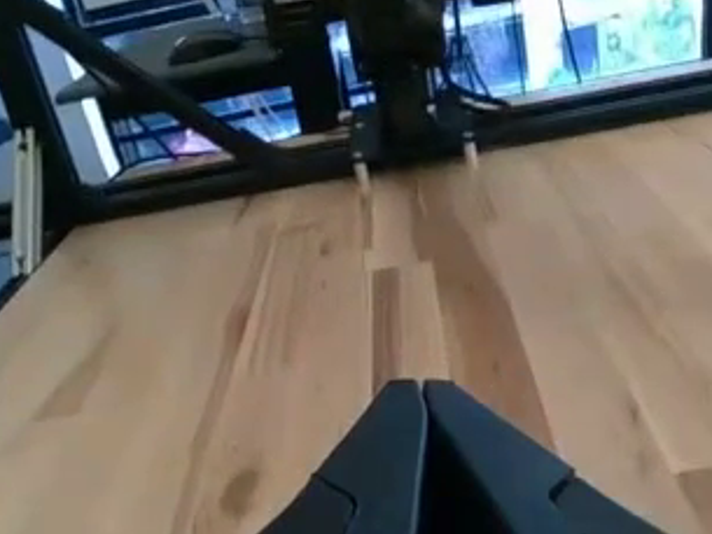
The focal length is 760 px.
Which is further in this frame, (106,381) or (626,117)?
(626,117)

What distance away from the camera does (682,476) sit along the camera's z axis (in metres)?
0.321

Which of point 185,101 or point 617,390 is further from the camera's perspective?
point 185,101

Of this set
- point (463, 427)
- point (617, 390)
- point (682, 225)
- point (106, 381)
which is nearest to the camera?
point (463, 427)

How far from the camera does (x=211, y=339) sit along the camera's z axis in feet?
1.690

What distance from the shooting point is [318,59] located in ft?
3.870

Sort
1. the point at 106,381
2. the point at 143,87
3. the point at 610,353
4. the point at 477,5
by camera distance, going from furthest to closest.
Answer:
the point at 143,87 > the point at 477,5 > the point at 106,381 > the point at 610,353

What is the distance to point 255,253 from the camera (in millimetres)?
635

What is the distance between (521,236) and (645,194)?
110mm

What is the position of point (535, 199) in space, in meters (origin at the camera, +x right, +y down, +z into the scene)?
(0.147, -0.055, 0.622)

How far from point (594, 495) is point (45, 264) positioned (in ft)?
2.347

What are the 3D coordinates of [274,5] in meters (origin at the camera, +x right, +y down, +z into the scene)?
(-0.060, -0.192, 0.562)

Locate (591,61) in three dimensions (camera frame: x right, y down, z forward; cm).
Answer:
(111.9, -97.3, 361.6)

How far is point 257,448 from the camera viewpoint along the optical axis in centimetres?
39.8

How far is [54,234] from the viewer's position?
773 mm

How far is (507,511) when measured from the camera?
0.067 meters

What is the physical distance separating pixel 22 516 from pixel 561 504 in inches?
15.07

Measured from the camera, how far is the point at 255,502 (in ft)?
1.183

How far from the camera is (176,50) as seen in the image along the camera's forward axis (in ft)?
4.034

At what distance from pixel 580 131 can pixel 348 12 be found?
0.999ft

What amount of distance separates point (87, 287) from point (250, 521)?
354 mm

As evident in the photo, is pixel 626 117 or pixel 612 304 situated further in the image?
pixel 626 117

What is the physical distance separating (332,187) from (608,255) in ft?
1.018
